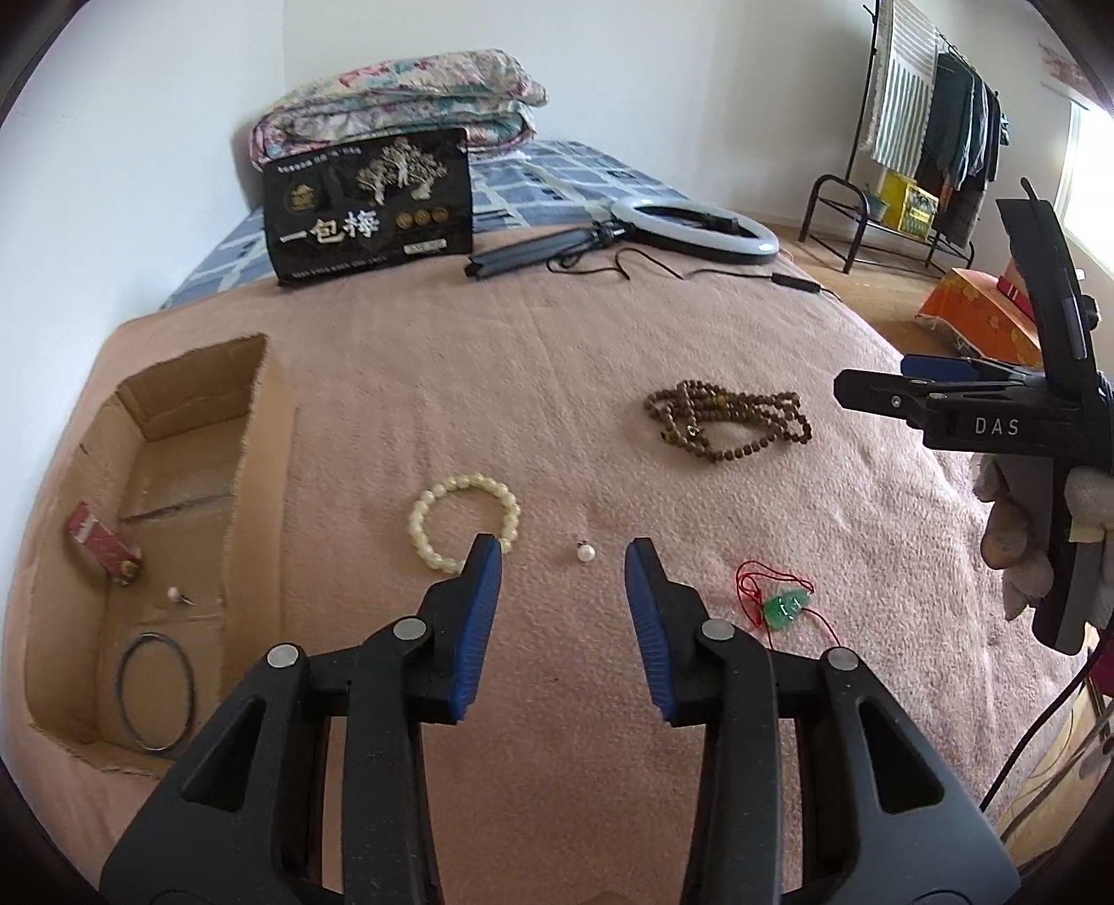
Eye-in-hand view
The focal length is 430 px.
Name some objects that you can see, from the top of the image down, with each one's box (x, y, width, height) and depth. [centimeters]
1. floral quilt: [249, 49, 299, 120]; 76.4 cm
2. black package: [263, 128, 210, 156]; 37.3 cm
3. white ring light: [612, 196, 168, 67]; 48.0 cm
4. brown bead necklace: [645, 380, 168, 83]; 27.2 cm
5. pearl bracelet: [408, 473, 113, 102]; 22.2 cm
6. green jade pendant: [763, 588, 47, 44]; 18.3 cm

